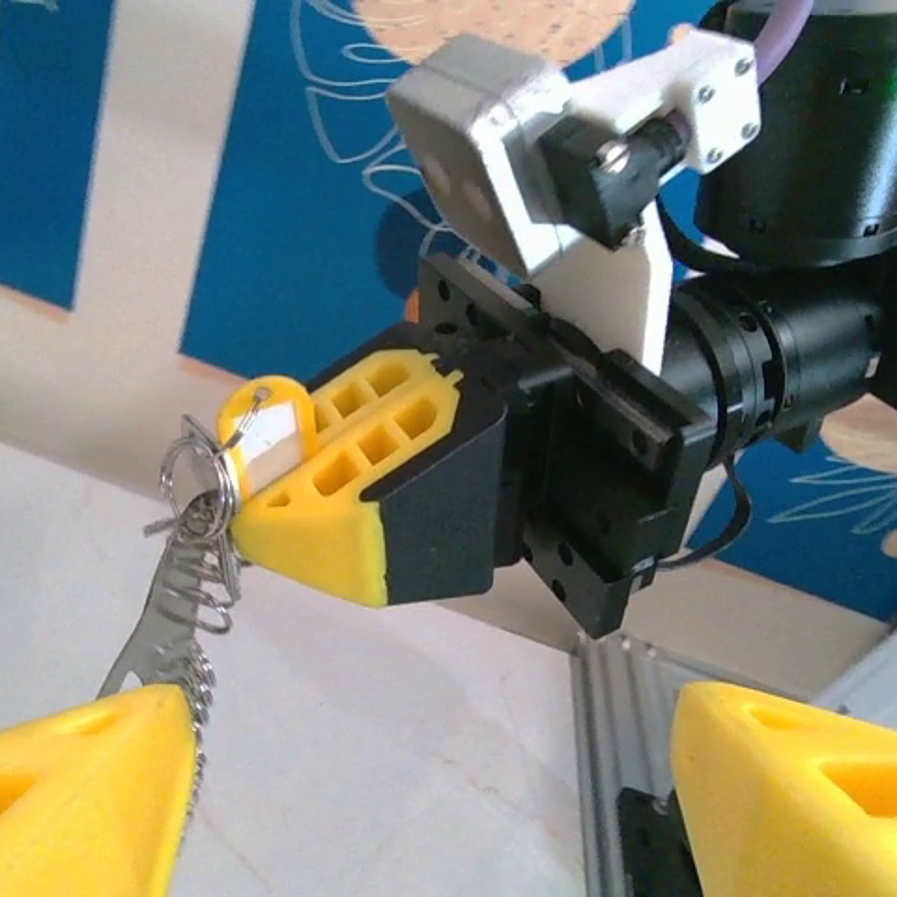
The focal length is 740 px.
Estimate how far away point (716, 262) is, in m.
0.224
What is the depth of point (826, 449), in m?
0.678
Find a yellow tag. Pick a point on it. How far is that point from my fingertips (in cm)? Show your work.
Where the fingertips would meet: pixel (433, 720), depth ≈ 9.4 cm
Yellow tag: pixel (273, 406), depth ≈ 16.3 cm
Forward = object depth - fingertip depth = 16.3 - 9.4 = 6.9 cm
Right of the fingertips ≈ -3.4 cm
Down from the fingertips ≈ -4.4 cm
Distance = sqrt(forward^2 + right^2 + down^2) = sqrt(6.9^2 + (-3.4)^2 + (-4.4)^2) = 8.9 cm
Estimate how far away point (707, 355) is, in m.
0.198
